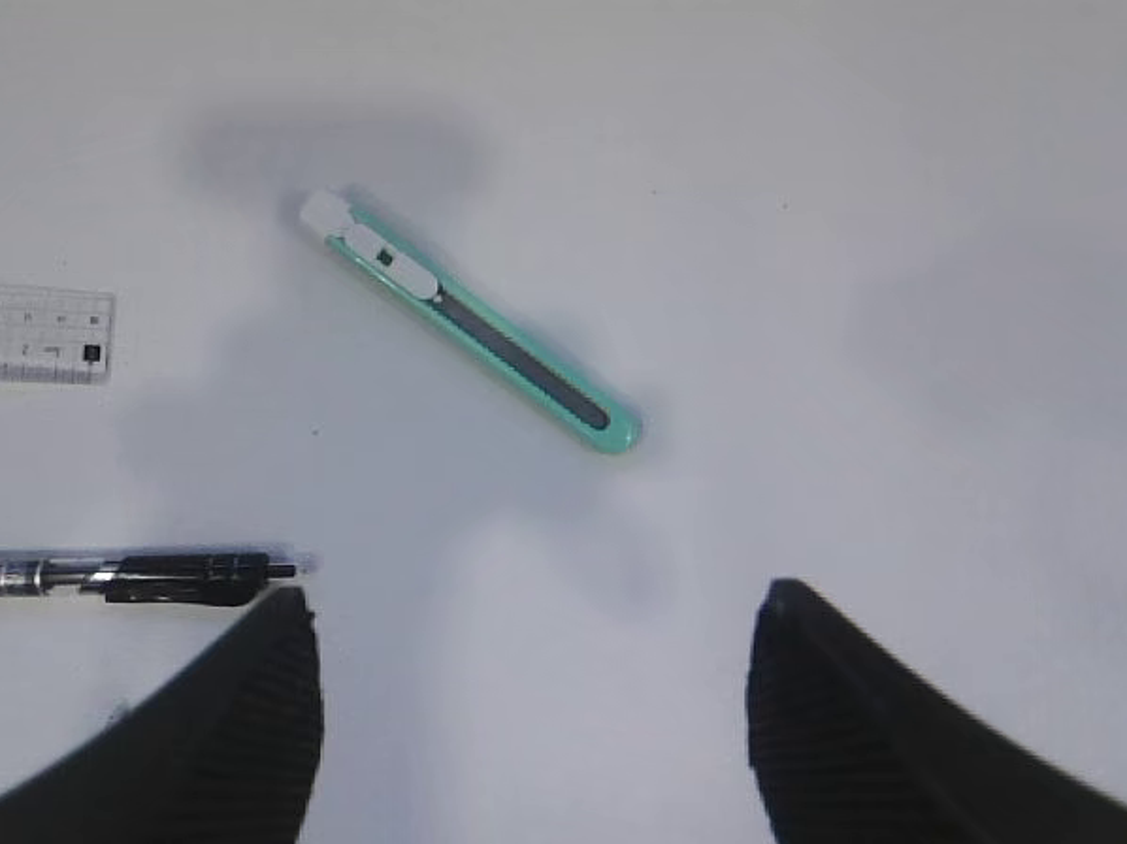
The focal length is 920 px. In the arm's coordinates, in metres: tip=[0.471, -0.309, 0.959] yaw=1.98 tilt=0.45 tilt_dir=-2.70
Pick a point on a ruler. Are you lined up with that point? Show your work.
Ruler: pixel (21, 334)
Going straight down, the gripper lands at: (527, 510)
Gap right in the image ≈ -0.162 m
Gap up in the image ≈ 0.057 m
Image right, in the arm's axes = (cos(yaw), sin(yaw)) = (cos(1.98), sin(1.98)) = (-0.398, 0.917)
Image up, in the arm's axes = (-sin(yaw), cos(yaw)) = (-0.917, -0.398)
Move = gap right × image right + gap up × image up = -0.162 × (-0.398, 0.917) + 0.057 × (-0.917, -0.398) = (0.012, -0.171) m
New position = tip + move = (0.471, -0.309) + (0.012, -0.171) = (0.483, -0.480) m
Length of the move = √(0.012² + (-0.171)²) = 0.171 m
Lined up (within 0.02 m)? 0.171 ≥ 0.02, so no
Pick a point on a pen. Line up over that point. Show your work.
Pen: pixel (206, 579)
Going straight down, the gripper lands at: (527, 510)
Gap right in the image ≈ -0.097 m
Gap up in the image ≈ -0.019 m
Image right, in the arm's axes = (cos(yaw), sin(yaw)) = (cos(1.98), sin(1.98)) = (-0.398, 0.917)
Image up, in the arm's axes = (-sin(yaw), cos(yaw)) = (-0.917, -0.398)
Move = gap right × image right + gap up × image up = -0.097 × (-0.398, 0.917) + (-0.019) × (-0.917, -0.398) = (0.056, -0.081) m
New position = tip + move = (0.471, -0.309) + (0.056, -0.081) = (0.527, -0.390) m
Length of the move = √(0.056² + (-0.081)²) = 0.098 m
Lined up to begin with (within 0.02 m)? 0.098 ≥ 0.02, so no
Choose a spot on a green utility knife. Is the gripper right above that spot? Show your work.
Green utility knife: pixel (521, 358)
Going straight down, the gripper lands at: (527, 510)
Gap right in the image ≈ -0.002 m
Gap up in the image ≈ 0.049 m
Image right, in the arm's axes = (cos(yaw), sin(yaw)) = (cos(1.98), sin(1.98)) = (-0.398, 0.917)
Image up, in the arm's axes = (-sin(yaw), cos(yaw)) = (-0.917, -0.398)
Move = gap right × image right + gap up × image up = -0.002 × (-0.398, 0.917) + 0.049 × (-0.917, -0.398) = (-0.044, -0.021) m
New position = tip + move = (0.471, -0.309) + (-0.044, -0.021) = (0.427, -0.330) m
Length of the move = √((-0.044)² + (-0.021)²) = 0.049 m
Lined up (within 0.02 m)? 0.049 ≥ 0.02, so no
